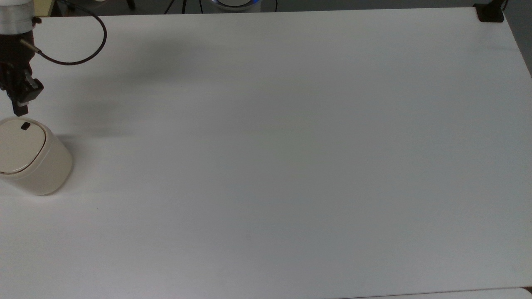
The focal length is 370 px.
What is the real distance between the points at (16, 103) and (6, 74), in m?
0.068
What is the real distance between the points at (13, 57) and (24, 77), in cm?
3.6
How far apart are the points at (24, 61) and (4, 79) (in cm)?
7.0
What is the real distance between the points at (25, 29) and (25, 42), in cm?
2.6
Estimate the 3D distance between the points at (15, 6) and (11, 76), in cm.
13.4
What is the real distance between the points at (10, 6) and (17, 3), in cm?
1.3
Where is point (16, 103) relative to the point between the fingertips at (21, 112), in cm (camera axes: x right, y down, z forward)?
0.8, -1.4, -2.8
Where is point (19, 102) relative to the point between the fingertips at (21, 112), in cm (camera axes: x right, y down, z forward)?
1.4, -1.7, -2.8
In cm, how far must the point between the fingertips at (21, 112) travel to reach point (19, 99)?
5.9
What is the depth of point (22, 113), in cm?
70.9
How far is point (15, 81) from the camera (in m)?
0.658
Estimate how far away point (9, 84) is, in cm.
66.3
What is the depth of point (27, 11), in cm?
59.1
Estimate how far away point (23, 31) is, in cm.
59.9
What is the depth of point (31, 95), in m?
0.665
